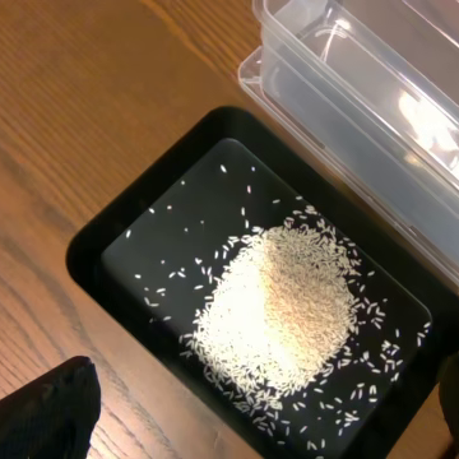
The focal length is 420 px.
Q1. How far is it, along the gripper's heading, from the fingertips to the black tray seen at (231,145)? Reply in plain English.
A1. 29.6 cm forward.

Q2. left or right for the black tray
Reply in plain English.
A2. Confirmed: left.

